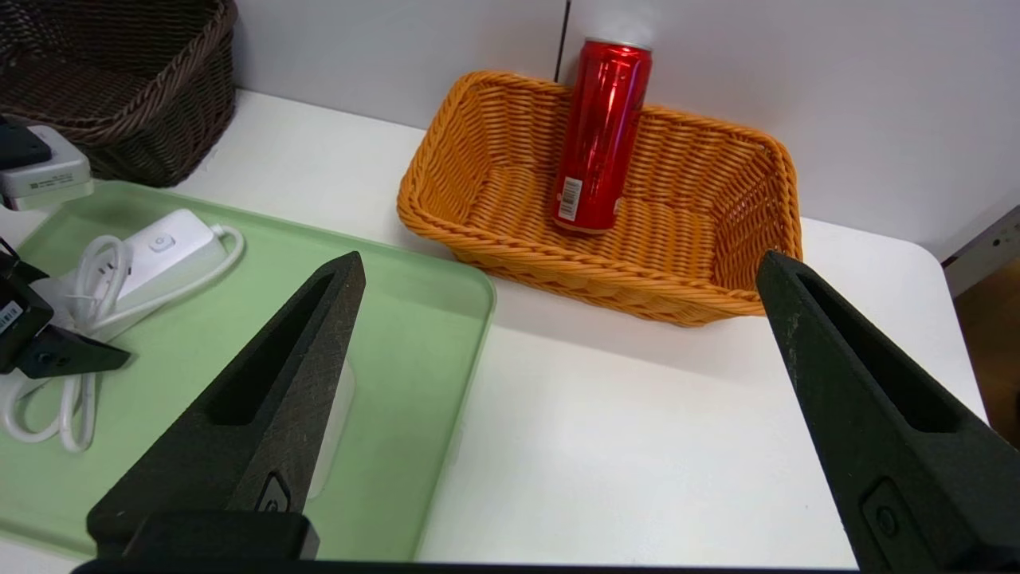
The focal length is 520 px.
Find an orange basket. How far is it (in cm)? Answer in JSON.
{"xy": [716, 198], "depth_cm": 48.2}
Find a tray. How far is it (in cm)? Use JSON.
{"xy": [398, 336], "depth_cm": 40.7}
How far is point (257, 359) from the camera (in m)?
0.08
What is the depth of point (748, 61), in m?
0.41
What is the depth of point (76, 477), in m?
0.33
